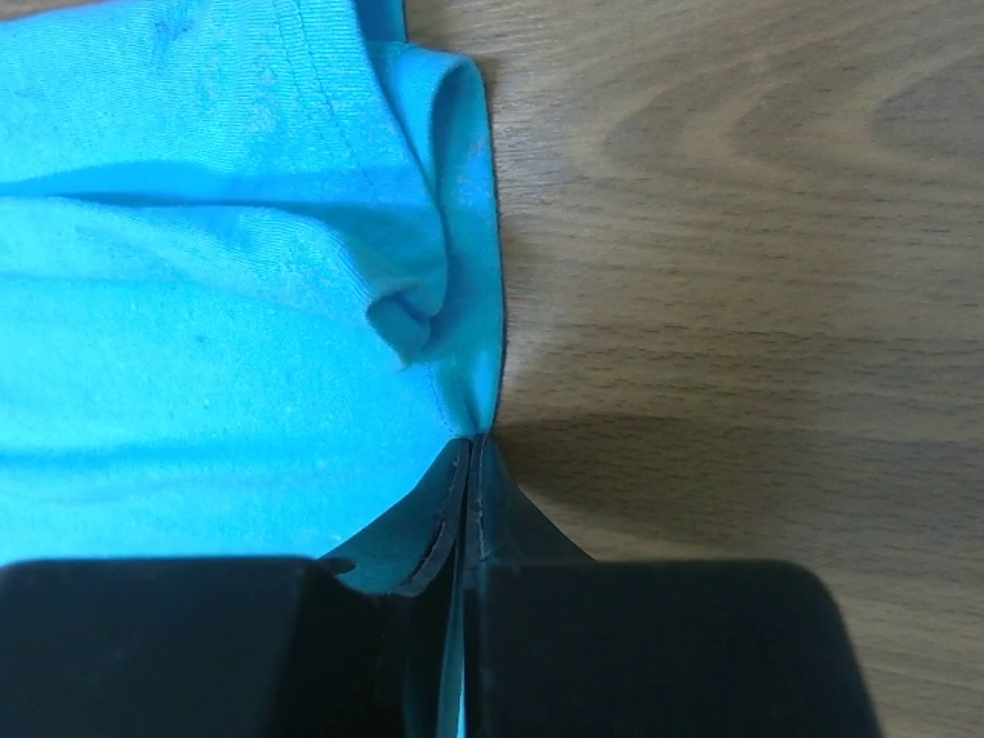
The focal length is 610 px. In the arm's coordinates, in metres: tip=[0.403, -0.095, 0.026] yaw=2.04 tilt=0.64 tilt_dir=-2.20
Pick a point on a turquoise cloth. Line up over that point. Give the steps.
Turquoise cloth: pixel (251, 275)
Going straight down, the gripper lands at: (475, 450)
Offset right in the picture ≈ -0.051 m
Offset up in the picture ≈ 0.043 m
Picture right, in the arm's axes = (cos(yaw), sin(yaw)) = (cos(2.04), sin(2.04)) = (-0.452, 0.892)
Picture up, in the arm's axes = (-sin(yaw), cos(yaw)) = (-0.892, -0.452)
Move = offset right · picture right + offset up · picture up = -0.051 · (-0.452, 0.892) + 0.043 · (-0.892, -0.452) = (-0.015, -0.065) m
Goal = tip + move = (0.403, -0.095) + (-0.015, -0.065) = (0.388, -0.160) m
Length of the move = √((-0.015)² + (-0.065)²) = 0.067 m
Lined up before the move (within 0.02 m)? 0.067 ≥ 0.02, so no
